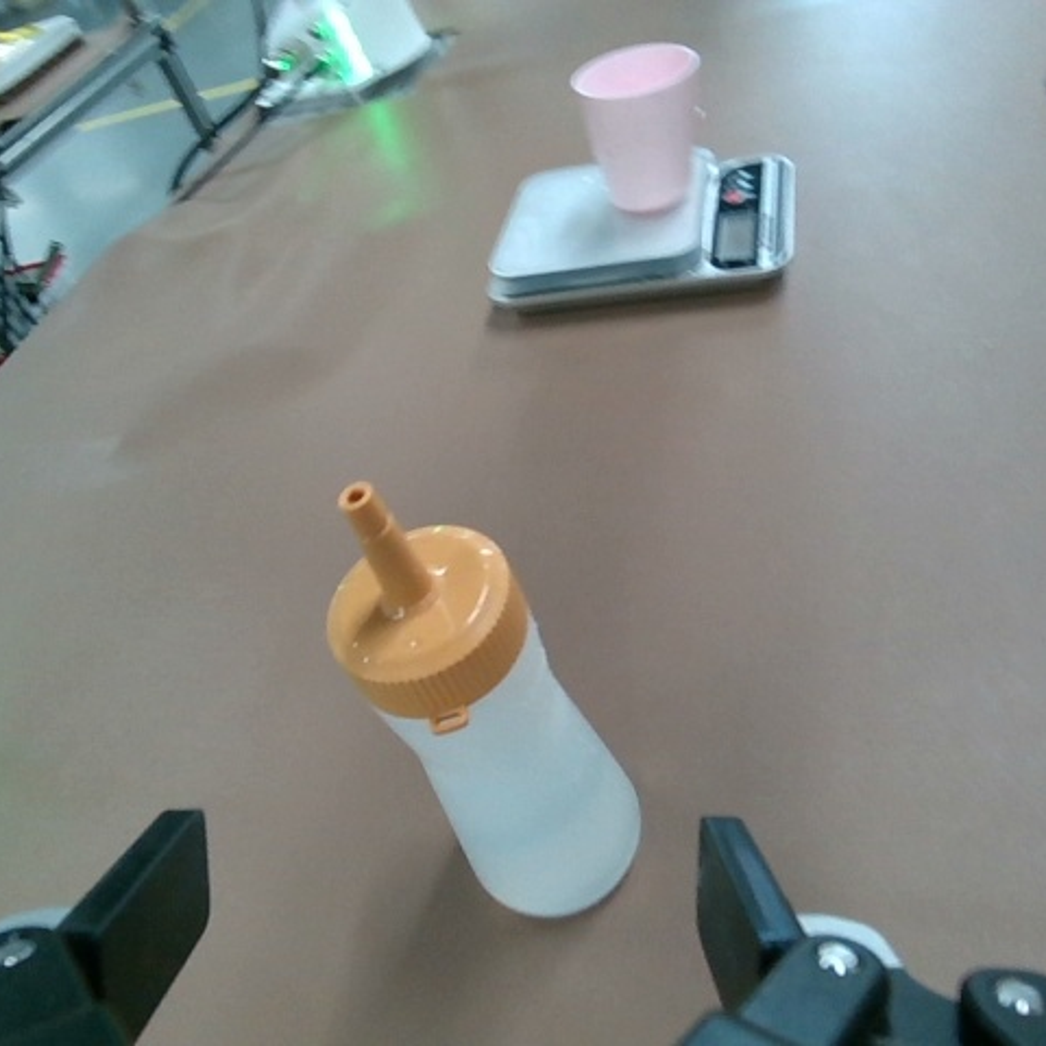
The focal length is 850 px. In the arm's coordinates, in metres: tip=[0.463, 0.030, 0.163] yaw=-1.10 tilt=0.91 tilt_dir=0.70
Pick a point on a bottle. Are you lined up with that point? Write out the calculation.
Bottle: pixel (478, 709)
Where the gripper would land if it went straight down: (628, 1034)
Offset right in the picture ≈ -0.009 m
Offset up in the picture ≈ 0.051 m
Picture right, in the arm's axes = (cos(yaw), sin(yaw)) = (cos(-1.10), sin(-1.10)) = (0.454, -0.891)
Picture up, in the arm's axes = (-sin(yaw), cos(yaw)) = (0.891, 0.454)
Move = offset right × picture right + offset up × picture up = -0.009 × (0.454, -0.891) + 0.051 × (0.891, 0.454) = (0.041, 0.031) m
Goal = tip + move = (0.463, 0.030) + (0.041, 0.031) = (0.504, 0.061) m
Distance to move = √(0.041² + 0.031²) = 0.051 m
Lined up (within 0.02 m)? 0.051 ≥ 0.02, so no
